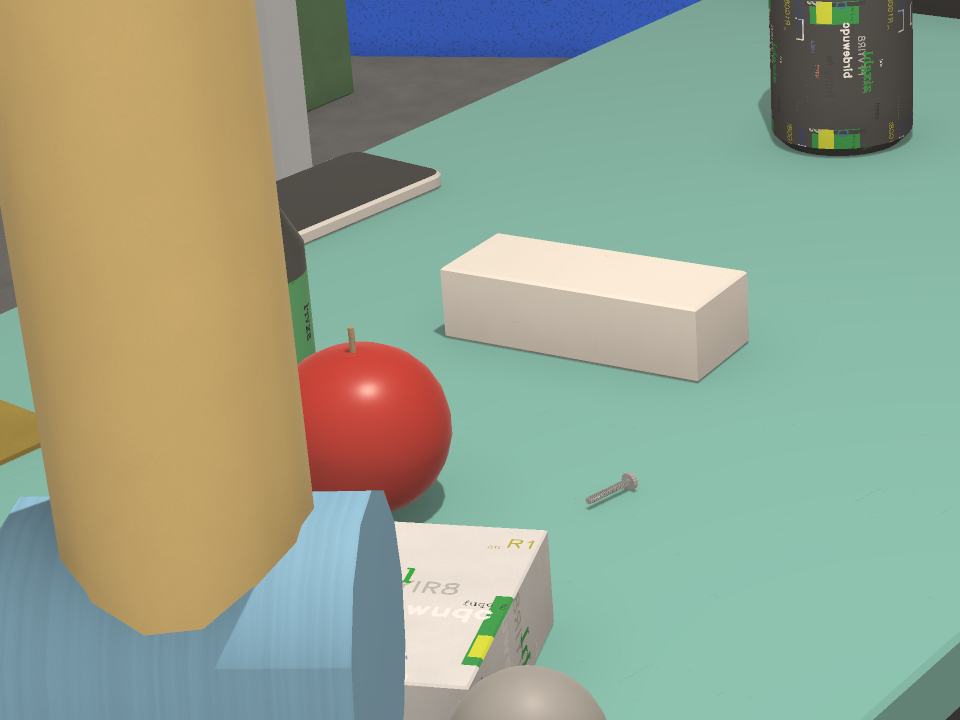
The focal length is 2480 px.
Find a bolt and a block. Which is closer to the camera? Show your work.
Bolt: at (626, 483), depth ≈ 97.5 cm
Block: at (596, 306), depth ≈ 108.2 cm
Depths: 97.5 < 108.2
Closer: bolt
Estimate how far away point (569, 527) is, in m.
0.953
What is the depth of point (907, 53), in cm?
131.9
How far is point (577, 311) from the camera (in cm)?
108.9
